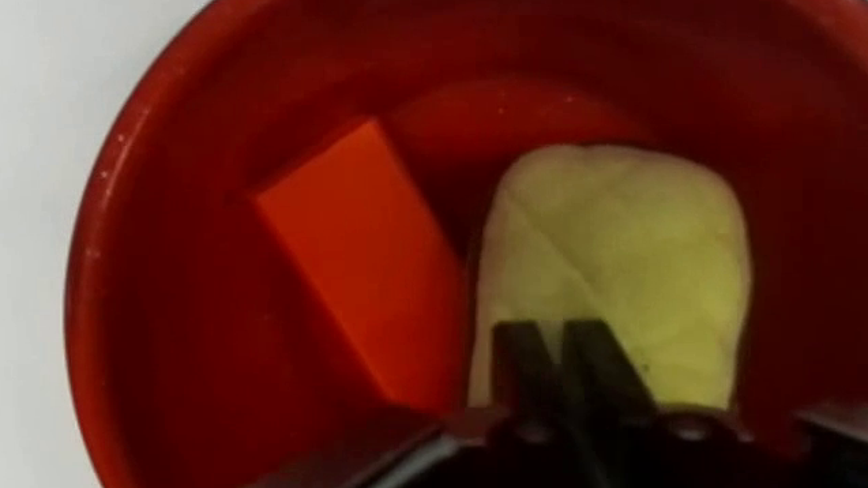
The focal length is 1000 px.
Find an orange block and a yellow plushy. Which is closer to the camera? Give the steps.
Orange block: pixel (342, 207), depth ≈ 20.5 cm
Yellow plushy: pixel (615, 224), depth ≈ 18.4 cm
Compare the depths: 18.4 < 20.5
Closer: yellow plushy
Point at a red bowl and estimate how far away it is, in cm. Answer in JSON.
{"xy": [518, 17], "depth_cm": 19.1}
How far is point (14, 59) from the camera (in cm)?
21.6
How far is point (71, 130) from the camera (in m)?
0.220
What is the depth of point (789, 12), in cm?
16.3
